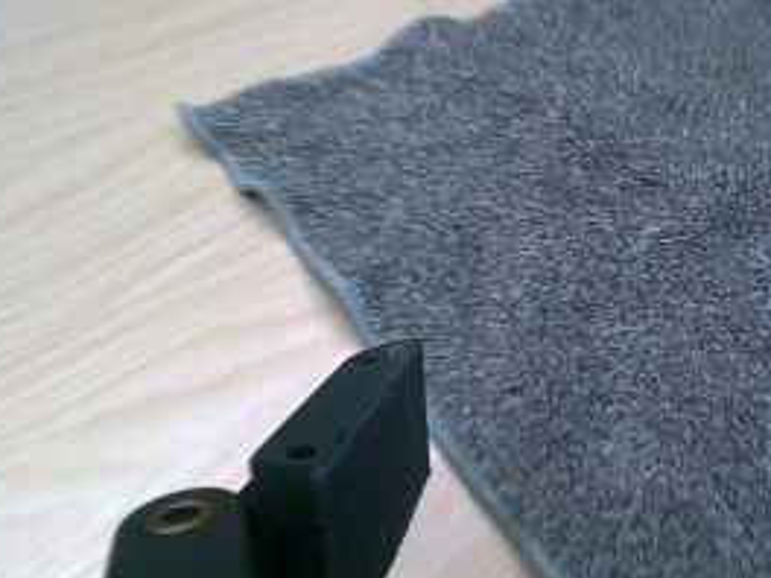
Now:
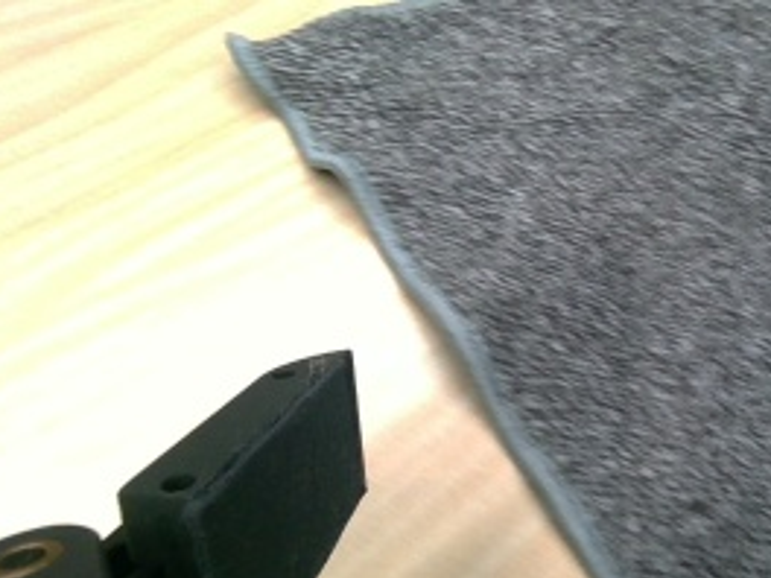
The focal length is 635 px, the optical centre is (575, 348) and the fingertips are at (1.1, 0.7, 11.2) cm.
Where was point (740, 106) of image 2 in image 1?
[559, 116]
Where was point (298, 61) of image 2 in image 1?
[231, 118]
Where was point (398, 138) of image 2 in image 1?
[307, 168]
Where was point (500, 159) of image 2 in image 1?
[384, 177]
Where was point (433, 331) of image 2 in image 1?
[323, 289]
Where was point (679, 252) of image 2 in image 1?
[515, 231]
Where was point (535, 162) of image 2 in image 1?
[410, 177]
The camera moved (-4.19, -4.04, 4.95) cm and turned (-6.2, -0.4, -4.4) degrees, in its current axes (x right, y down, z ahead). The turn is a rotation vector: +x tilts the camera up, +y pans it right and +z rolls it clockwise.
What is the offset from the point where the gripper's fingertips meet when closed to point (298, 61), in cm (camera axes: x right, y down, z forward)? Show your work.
In image 1: (231, 118)
Lens distortion: small
Without the rotation = (231, 118) rotated by (6.2, 0.4, 4.4) degrees = (242, 11)
Parallax in x = 242 − 298 = -56 px
Pixels from centre = 242 − 575 = -333 px
Depth = (focal length × move right − pixels from centre × move ahead) / parallax = (635 × (-4.19) − (-333) × 4.95) / (-56) = (-2660.65 − (-1648.35)) / (-56) = -1012.3 / (-56) = 18.1 cm
Right of the camera ≈ -7.9 cm
Down from the camera ≈ -8.3 cm
Offset = (right, down, depth) − fingertips = (-7.9, -8.3, 18.1) − (1.1, 0.7, 11.2) = (-9.0, -9.0, 6.9) cm
Between the fingers? no
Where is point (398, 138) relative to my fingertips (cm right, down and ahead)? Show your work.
In image 1: (307, 168)
Lens distortion: small
Without the rotation = (307, 168) rotated by (6.2, 0.4, 4.4) degrees = (320, 71)
Parallax in x = 320 − 398 = -78 px
Pixels from centre = 320 − 575 = -255 px
Depth = (focal length × move right − pixels from centre × move ahead) / parallax = (635 × (-4.19) − (-255) × 4.95) / (-78) = (-2660.65 − (-1262.25)) / (-78) = -1398.4 / (-78) = 17.9 cm
Right of the camera = (x − centre x) × depth / focal length = (398 − 575) × 17.9 / 635 = -5.0 cm
Down from the camera = (y − centre y) × depth / focal length = (138 − 348) × 17.9 / 635 = -5.9 cm
Offset = (right, down, depth) − fingertips = (-5.0, -5.9, 17.9) − (1.1, 0.7, 11.2) = (-6.1, -6.6, 6.7) cm
Between the fingers? no
